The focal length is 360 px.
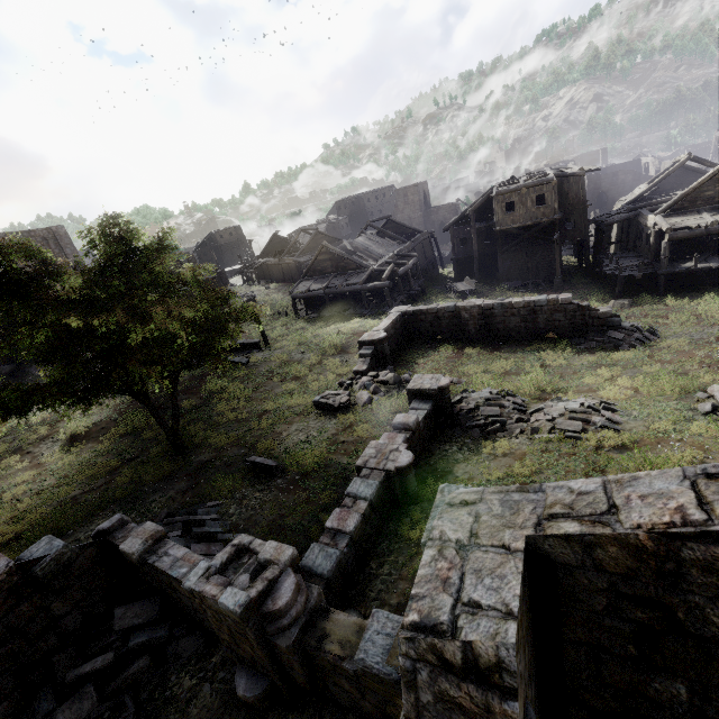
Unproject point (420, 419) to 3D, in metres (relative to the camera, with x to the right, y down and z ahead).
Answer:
(2.23, 2.19, 13.09)

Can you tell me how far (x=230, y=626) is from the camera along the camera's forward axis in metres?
5.89

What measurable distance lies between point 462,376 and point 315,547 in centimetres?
1242

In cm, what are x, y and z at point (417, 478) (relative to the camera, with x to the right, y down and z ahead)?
(194, 397, 1205)

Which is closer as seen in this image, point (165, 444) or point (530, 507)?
point (530, 507)

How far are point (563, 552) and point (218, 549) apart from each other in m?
10.2

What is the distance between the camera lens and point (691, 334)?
18062mm

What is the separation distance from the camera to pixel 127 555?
8023mm

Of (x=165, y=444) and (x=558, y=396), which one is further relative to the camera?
(x=165, y=444)

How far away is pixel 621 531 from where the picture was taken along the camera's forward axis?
236cm

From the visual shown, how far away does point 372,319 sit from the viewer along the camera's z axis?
3053cm

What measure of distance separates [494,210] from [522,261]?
5.94 meters

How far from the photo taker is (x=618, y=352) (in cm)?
1806

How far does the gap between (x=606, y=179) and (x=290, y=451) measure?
219 ft

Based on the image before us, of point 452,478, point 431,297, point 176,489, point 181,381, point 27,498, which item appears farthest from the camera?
point 431,297

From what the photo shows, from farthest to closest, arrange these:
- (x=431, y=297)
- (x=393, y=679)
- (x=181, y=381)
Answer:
1. (x=431, y=297)
2. (x=181, y=381)
3. (x=393, y=679)

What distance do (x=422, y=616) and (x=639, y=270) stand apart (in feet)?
98.9

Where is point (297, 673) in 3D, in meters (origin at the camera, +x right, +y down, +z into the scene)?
(-1.03, 5.18, 5.93)

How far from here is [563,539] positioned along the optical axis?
2586mm

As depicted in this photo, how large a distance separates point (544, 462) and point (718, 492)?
977 cm

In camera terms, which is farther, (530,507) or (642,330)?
(642,330)

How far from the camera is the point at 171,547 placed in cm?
813

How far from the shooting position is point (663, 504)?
241 cm
